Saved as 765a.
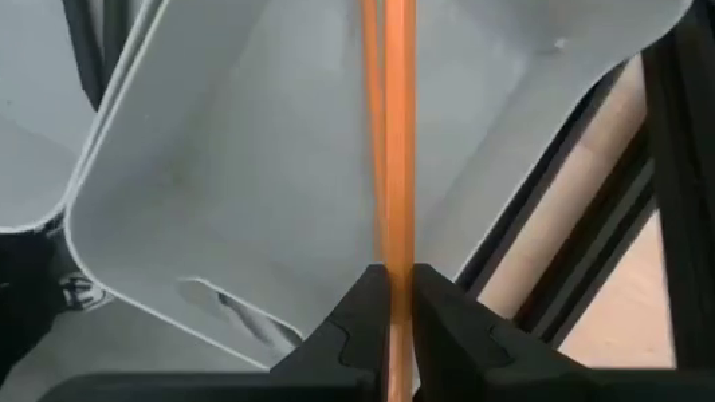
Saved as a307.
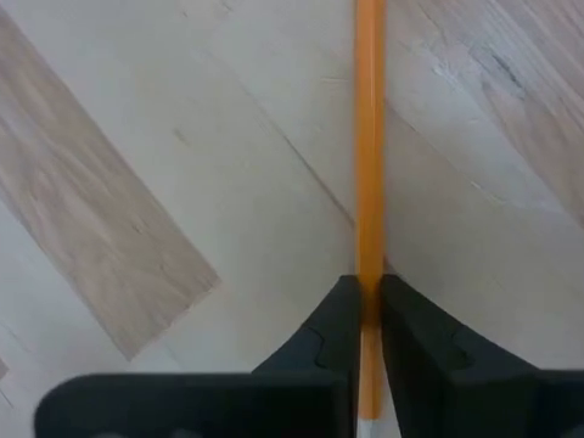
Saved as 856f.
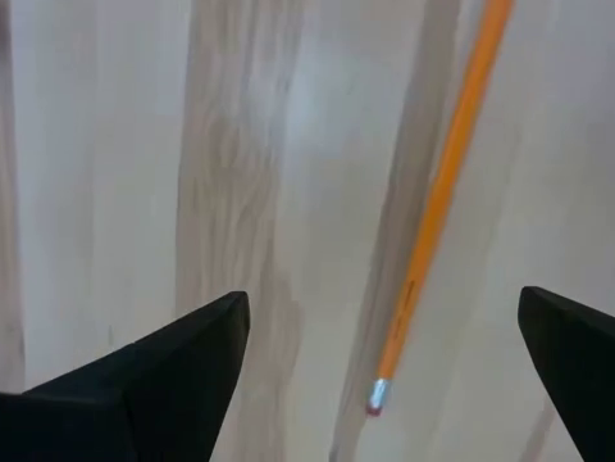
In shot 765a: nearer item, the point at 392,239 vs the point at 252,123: The point at 392,239.
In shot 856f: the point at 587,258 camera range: 14.3 cm.
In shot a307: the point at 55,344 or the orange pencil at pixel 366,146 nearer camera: The orange pencil at pixel 366,146.
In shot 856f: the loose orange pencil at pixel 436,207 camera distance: 15.6 cm.
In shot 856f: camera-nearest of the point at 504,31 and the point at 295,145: The point at 504,31.
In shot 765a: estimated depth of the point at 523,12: 20.5 cm.
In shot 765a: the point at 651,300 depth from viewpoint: 24.6 cm.
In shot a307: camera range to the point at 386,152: 9.8 cm.
